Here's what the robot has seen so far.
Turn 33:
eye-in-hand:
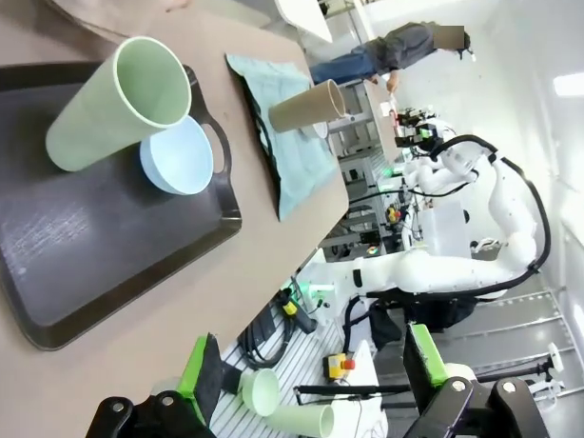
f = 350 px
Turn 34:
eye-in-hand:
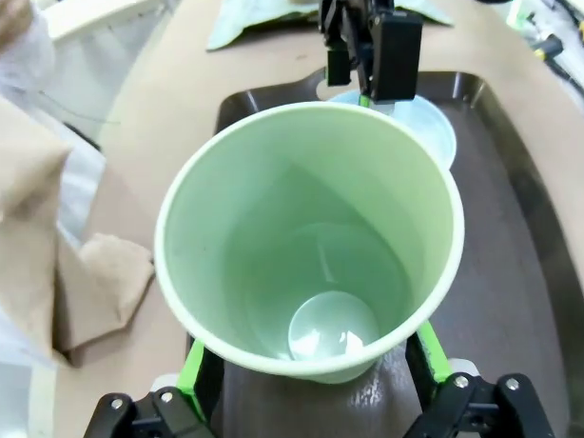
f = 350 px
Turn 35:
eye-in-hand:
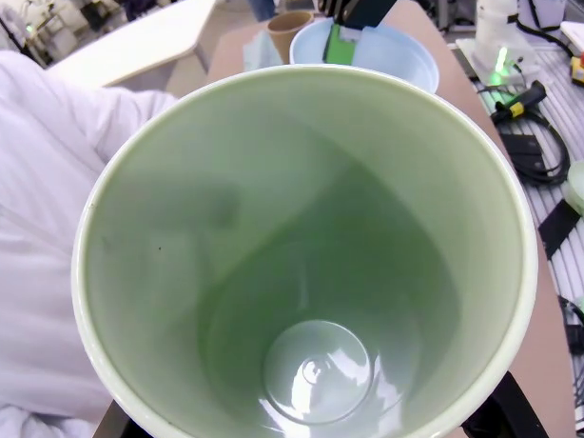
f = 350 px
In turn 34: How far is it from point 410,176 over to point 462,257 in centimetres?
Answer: 16.9
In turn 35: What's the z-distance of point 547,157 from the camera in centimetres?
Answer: 62.7
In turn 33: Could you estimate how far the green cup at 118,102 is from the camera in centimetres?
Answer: 22.7
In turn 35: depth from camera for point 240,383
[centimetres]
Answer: 14.2
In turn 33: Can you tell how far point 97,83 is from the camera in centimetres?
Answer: 22.9
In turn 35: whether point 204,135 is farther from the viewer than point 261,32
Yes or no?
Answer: no
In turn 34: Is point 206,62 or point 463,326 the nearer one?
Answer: point 463,326
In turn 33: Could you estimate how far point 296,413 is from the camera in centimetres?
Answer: 74.7
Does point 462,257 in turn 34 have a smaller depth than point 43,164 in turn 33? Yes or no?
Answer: yes
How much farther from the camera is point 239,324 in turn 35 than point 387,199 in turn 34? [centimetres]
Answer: 2.3
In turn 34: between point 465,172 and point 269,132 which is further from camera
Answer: point 465,172
